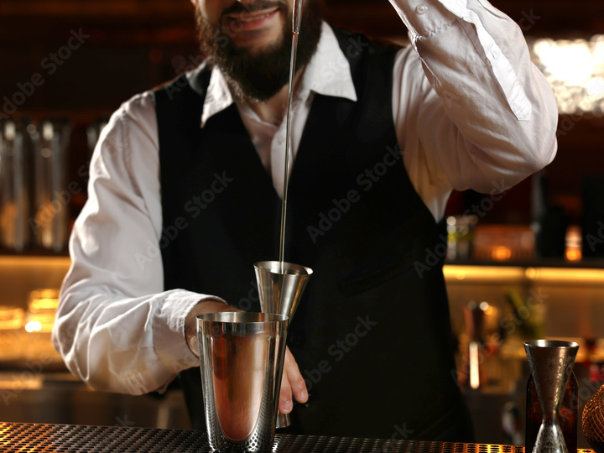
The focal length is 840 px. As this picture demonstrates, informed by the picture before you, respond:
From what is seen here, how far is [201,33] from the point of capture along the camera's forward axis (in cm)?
150

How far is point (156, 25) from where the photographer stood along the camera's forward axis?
3952 millimetres

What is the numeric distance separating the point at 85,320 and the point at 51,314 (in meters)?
1.39

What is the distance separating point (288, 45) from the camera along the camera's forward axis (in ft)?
4.62

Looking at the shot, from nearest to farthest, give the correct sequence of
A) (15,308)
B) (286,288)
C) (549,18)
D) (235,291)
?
(286,288) → (235,291) → (15,308) → (549,18)

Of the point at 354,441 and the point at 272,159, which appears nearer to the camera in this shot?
the point at 354,441

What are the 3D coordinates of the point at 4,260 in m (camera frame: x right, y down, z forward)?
(-1.03, 0.12, 2.86)

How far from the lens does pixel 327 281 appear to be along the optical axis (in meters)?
1.43

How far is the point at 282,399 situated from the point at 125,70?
3332mm

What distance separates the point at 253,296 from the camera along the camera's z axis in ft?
4.76

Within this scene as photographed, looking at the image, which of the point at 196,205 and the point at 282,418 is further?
the point at 196,205

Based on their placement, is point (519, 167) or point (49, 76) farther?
point (49, 76)

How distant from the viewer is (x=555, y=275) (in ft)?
9.17

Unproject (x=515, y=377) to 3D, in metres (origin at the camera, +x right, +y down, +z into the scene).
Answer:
(0.65, 0.46, 2.57)

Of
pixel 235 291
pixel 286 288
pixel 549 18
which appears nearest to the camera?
pixel 286 288

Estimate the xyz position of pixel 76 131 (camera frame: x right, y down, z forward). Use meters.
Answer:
(-1.10, -0.46, 4.02)

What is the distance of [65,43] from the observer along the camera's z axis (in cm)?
406

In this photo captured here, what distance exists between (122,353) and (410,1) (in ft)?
2.06

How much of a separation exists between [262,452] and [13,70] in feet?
11.6

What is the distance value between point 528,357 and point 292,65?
45 cm

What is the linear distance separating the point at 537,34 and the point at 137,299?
3222 millimetres

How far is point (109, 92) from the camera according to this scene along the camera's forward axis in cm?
405

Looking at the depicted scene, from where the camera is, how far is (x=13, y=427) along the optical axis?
110 cm
